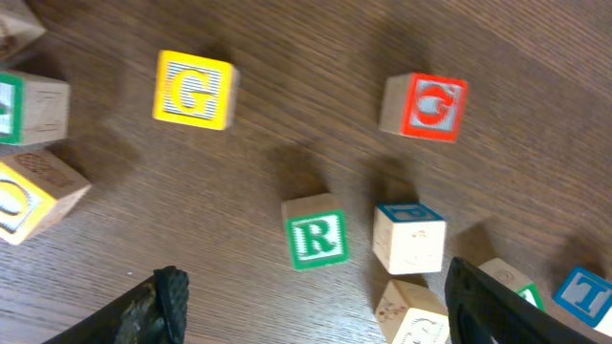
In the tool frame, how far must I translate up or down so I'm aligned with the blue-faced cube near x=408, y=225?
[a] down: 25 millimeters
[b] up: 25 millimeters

a

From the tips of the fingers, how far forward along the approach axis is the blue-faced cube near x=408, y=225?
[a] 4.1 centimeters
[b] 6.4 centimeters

b

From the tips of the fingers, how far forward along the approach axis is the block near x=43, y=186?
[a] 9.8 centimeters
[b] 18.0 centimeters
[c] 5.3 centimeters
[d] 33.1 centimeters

c

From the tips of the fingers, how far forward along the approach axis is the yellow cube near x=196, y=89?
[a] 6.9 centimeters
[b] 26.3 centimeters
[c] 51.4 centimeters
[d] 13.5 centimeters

a

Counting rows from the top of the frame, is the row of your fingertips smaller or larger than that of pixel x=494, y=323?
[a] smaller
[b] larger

a

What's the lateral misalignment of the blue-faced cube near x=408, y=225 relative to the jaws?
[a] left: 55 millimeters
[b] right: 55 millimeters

b

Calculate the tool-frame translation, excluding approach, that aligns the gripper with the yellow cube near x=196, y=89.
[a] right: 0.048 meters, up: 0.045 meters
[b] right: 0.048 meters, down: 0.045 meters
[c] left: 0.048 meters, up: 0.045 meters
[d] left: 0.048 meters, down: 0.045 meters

c

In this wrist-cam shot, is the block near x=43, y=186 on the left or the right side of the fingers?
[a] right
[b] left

b

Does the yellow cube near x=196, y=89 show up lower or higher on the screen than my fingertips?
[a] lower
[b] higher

b

